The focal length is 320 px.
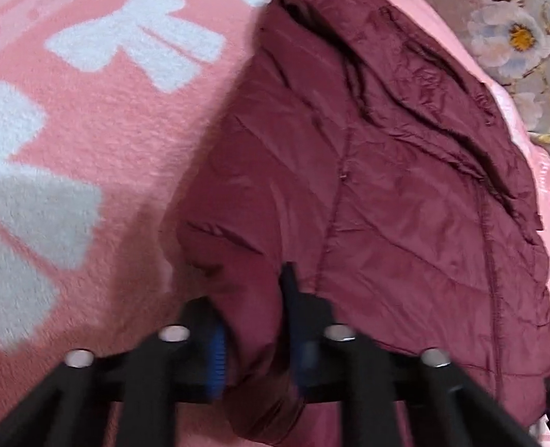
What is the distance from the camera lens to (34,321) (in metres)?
0.08

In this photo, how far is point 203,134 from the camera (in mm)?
152

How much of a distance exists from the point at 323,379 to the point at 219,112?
0.14m

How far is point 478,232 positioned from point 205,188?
228 mm

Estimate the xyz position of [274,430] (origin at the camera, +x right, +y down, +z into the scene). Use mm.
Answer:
(1, 73, 93)

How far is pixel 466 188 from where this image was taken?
0.25 metres

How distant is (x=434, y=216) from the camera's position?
0.20 meters

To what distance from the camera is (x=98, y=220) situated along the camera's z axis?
10.9 cm

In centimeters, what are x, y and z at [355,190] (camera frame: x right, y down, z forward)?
(4.6, -1.9, 17.8)

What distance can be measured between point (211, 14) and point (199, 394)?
0.23m

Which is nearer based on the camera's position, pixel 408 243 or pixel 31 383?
pixel 31 383

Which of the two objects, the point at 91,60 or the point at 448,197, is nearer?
the point at 91,60

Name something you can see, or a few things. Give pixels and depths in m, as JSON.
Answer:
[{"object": "pink blanket", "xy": [51, 124], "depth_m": 0.107}, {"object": "maroon quilted jacket", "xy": [386, 176], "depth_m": 0.198}]

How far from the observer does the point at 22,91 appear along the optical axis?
0.335ft

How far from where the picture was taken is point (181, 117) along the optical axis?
5.82 inches

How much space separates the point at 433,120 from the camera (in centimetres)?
23.7

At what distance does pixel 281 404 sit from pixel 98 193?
0.339 feet

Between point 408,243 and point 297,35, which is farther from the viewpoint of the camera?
point 297,35
